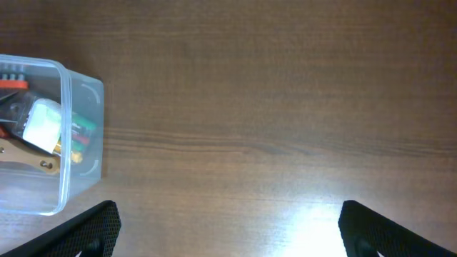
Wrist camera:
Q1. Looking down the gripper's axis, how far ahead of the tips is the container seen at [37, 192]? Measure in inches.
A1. Around 9.0 inches

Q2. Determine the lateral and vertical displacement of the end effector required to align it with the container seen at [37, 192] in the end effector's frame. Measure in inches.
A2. Left: 12.4 inches, then down: 7.3 inches

